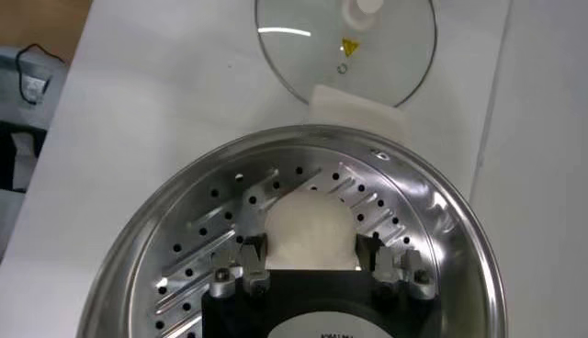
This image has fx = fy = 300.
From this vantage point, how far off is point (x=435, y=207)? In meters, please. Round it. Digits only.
0.25
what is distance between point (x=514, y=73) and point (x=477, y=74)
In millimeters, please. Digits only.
71
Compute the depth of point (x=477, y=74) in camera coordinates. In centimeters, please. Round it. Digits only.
49
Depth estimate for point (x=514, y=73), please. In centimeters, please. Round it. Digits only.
50
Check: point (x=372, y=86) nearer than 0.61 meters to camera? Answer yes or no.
Yes
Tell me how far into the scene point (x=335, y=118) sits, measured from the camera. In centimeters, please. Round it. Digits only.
23
